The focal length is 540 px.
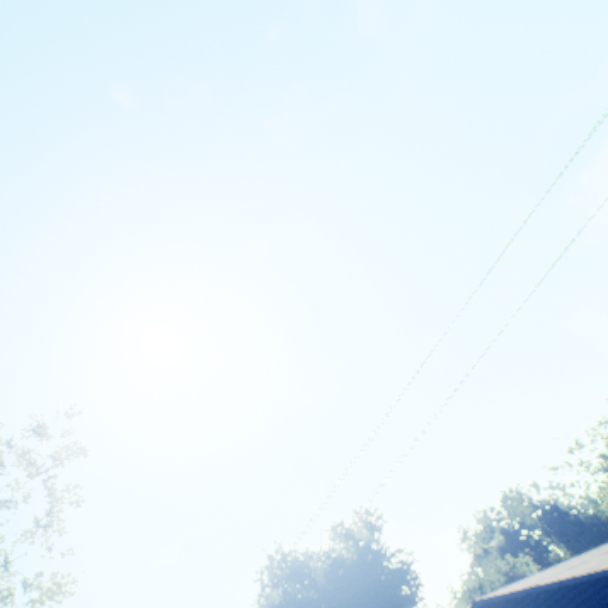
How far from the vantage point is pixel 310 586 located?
71.1 metres

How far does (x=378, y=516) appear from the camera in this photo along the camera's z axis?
73337mm

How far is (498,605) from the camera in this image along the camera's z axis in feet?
69.9

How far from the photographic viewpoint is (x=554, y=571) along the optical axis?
2279cm

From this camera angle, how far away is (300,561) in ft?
232
